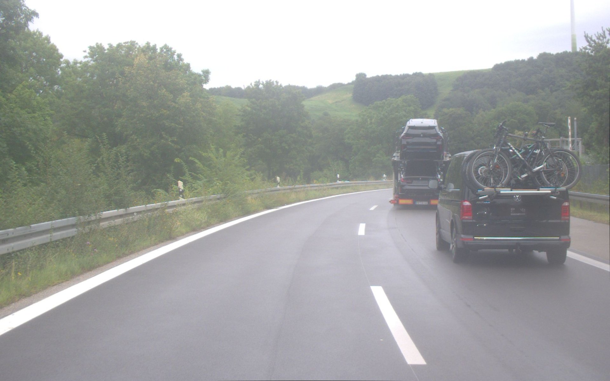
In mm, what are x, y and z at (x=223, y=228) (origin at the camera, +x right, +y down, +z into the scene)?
(-1970, 1024, 26950)

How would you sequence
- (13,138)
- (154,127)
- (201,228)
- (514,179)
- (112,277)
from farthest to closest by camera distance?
1. (154,127)
2. (13,138)
3. (201,228)
4. (514,179)
5. (112,277)

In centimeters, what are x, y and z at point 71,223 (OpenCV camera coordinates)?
(-364, 57, 1709)

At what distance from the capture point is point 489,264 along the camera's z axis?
659 inches

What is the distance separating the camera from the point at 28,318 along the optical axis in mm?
10786

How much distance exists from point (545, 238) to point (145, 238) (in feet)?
25.7

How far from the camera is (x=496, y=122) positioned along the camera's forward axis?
1632 cm

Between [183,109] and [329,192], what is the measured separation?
12.5 m

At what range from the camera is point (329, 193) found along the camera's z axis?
60.6 metres

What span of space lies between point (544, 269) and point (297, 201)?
3140cm

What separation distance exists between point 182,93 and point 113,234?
122ft

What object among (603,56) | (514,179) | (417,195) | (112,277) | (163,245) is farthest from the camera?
(603,56)

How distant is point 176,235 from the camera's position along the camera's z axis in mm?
23514

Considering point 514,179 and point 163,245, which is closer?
point 514,179

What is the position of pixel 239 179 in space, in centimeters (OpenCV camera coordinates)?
(-220, -25, 3753)

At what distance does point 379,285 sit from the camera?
14080 millimetres

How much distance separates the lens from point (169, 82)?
5646 centimetres

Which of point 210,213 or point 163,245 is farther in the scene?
point 210,213

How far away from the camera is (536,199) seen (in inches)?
656

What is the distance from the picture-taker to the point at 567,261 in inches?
657

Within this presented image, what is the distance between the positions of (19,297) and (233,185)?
25.2 meters

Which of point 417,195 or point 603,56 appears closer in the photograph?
point 417,195

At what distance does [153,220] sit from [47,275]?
828cm
